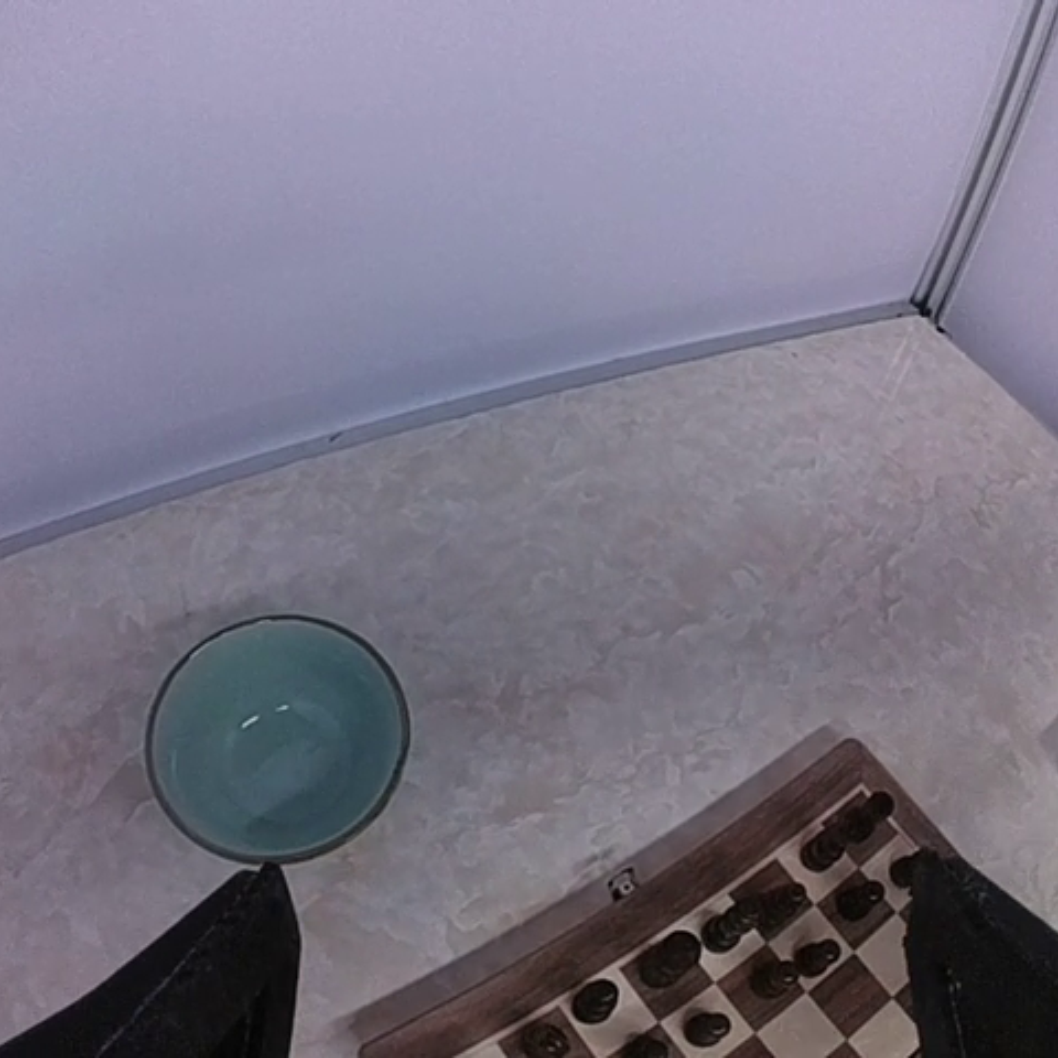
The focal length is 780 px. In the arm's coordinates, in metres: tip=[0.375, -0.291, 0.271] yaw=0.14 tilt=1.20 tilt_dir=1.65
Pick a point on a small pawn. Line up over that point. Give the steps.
Small pawn: pixel (818, 957)
Spot straight below the gripper: (517, 1054)
Offset right in the picture ≈ 0.125 m
Offset up in the picture ≈ 0.034 m
Picture right, in the arm's axes = (cos(yaw), sin(yaw)) = (cos(0.14), sin(0.14)) = (0.990, 0.140)
Picture up, in the arm's axes = (-sin(yaw), cos(yaw)) = (-0.140, 0.990)
Move = offset right * picture right + offset up * picture up = 0.125 * (0.990, 0.140) + 0.034 * (-0.140, 0.990) = (0.119, 0.051) m
Target = tip + move = (0.375, -0.291) + (0.119, 0.051) = (0.494, -0.240) m
Length of the move = sqrt(0.119^2 + 0.051^2) = 0.129 m
Lined up to begin with (within 0.02 m)? 0.129 >= 0.02, so no
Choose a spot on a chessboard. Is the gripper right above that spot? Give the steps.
Chessboard: pixel (759, 948)
Spot straight below the gripper: (517, 1054)
Offset right in the picture ≈ 0.105 m
Offset up in the picture ≈ 0.043 m
Picture right, in the arm's axes = (cos(yaw), sin(yaw)) = (cos(0.14), sin(0.14)) = (0.990, 0.140)
Picture up, in the arm's axes = (-sin(yaw), cos(yaw)) = (-0.140, 0.990)
Move = offset right * picture right + offset up * picture up = 0.105 * (0.990, 0.140) + 0.043 * (-0.140, 0.990) = (0.098, 0.057) m
Target = tip + move = (0.375, -0.291) + (0.098, 0.057) = (0.473, -0.234) m
Length of the move = sqrt(0.098^2 + 0.057^2) = 0.113 m
Lined up (within 0.02 m)? 0.113 >= 0.02, so no
